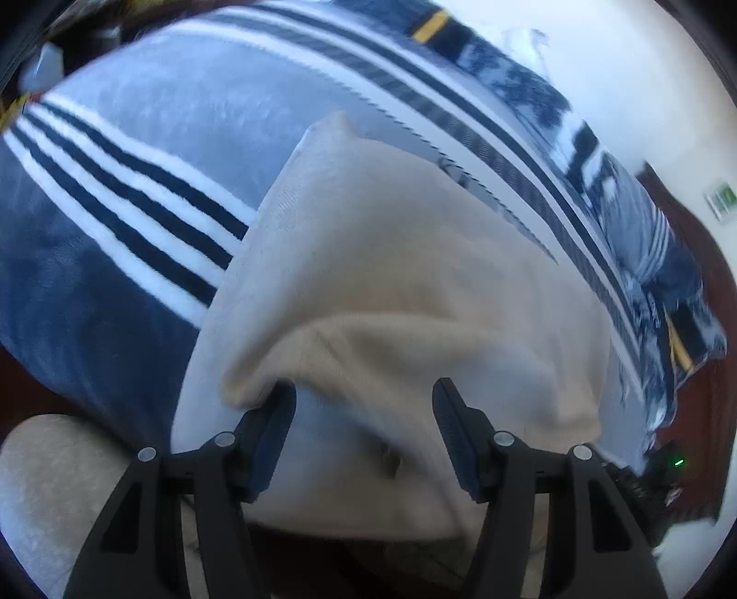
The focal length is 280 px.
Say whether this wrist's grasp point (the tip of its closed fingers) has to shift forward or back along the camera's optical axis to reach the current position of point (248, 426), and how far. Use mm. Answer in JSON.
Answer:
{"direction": "back", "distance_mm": 53}

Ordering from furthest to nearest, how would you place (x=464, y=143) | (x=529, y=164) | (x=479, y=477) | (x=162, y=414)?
(x=529, y=164), (x=464, y=143), (x=162, y=414), (x=479, y=477)

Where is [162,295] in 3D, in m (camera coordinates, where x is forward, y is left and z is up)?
(0.135, 0.119, 0.008)

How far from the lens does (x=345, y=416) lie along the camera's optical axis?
14.8cm

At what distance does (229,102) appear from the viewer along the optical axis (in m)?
0.196

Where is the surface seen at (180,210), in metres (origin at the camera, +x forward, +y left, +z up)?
(0.152, 0.124, 0.067)

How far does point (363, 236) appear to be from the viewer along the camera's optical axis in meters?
0.181

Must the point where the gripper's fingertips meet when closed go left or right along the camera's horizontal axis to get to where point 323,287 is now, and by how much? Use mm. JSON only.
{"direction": "left", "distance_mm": 23}

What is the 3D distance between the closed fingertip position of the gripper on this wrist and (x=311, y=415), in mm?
37

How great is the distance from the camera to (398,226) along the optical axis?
0.200 metres

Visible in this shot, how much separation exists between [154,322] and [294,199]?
11.3cm

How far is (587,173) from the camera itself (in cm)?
65.7

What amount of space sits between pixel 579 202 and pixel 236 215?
0.937 meters

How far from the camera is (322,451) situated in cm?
14.0

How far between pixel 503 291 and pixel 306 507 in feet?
0.780

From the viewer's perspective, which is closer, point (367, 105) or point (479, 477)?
point (479, 477)

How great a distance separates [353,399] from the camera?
143mm

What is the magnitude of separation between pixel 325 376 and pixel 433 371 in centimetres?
6.9

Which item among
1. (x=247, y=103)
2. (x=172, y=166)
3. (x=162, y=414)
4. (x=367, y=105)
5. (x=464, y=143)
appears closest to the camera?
(x=162, y=414)

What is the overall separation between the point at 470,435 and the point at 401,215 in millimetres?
167

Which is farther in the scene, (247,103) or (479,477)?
(247,103)

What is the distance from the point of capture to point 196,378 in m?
0.121

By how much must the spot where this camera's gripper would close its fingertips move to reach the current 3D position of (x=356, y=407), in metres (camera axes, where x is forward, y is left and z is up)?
(0.013, 0.004, -0.017)

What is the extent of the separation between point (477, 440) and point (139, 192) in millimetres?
239

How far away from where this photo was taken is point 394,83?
351mm

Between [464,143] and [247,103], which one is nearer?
[247,103]

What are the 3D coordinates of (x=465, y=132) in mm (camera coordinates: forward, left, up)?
(382, -164, 292)
